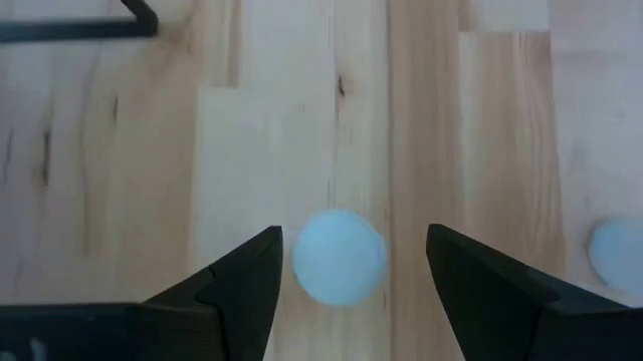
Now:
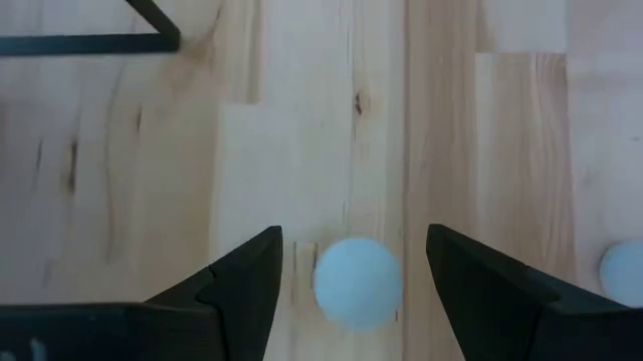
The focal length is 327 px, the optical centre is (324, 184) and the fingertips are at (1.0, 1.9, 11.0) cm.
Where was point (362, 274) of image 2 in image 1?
[344, 250]
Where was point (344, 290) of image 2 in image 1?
[325, 268]
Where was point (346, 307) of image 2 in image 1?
[329, 287]
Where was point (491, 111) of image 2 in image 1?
[476, 91]
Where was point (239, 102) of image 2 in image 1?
[219, 87]
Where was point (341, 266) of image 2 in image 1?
[322, 246]
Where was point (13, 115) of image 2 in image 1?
out of view
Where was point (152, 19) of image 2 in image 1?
[127, 2]
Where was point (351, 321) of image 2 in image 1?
[334, 301]
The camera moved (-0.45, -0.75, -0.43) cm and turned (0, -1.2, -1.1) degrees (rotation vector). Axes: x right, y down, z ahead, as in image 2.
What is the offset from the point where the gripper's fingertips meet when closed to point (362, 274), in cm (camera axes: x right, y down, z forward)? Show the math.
In image 1: (344, 250)
Lens distortion: small
Corrected for the turn = (344, 250) rotated by (0, 1.2, 1.1) degrees = (350, 251)
Shift in y = 251 - 274 = -23 px
Pixels from centre = 251 - 184 = 67 px
Depth = (focal length × move down - pixels from centre × move ahead) / shift = (327 × (-0.75) - 67 × (-0.43)) / (-23) = (-245.25 - (-28.81)) / (-23) = -216.44 / (-23) = 9.4 cm
Right of the camera = (x - centre x) × depth / focal length = (362 - 324) × 9.4 / 327 = 1.1 cm
Down from the camera = (y - centre y) × depth / focal length = (274 - 184) × 9.4 / 327 = 2.6 cm
From the fingertips = (right, down, depth) - fingertips = (1.1, 2.6, 9.4) - (1.0, 1.9, 11.0) = (0.1, 0.7, -1.6) cm
Would the fingertips close on that exact spot? yes
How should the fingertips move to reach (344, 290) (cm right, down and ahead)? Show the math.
In image 1: (325, 268)
Lens distortion: small
Corrected for the turn = (325, 268) rotated by (0, 1.2, 1.1) degrees = (330, 268)
Shift in y = 268 - 290 = -22 px
Pixels from centre = 268 - 184 = 84 px
Depth = (focal length × move down - pixels from centre × move ahead) / shift = (327 × (-0.75) - 84 × (-0.43)) / (-22) = (-245.25 - (-36.12)) / (-22) = -209.13 / (-22) = 9.5 cm
Right of the camera = (x - centre x) × depth / focal length = (344 - 324) × 9.5 / 327 = 0.6 cm
Down from the camera = (y - centre y) × depth / focal length = (290 - 184) × 9.5 / 327 = 3.1 cm
From the fingertips = (right, down, depth) - fingertips = (0.6, 3.1, 9.5) - (1.0, 1.9, 11.0) = (-0.4, 1.2, -1.5) cm
Would the fingertips close on that exact spot? yes
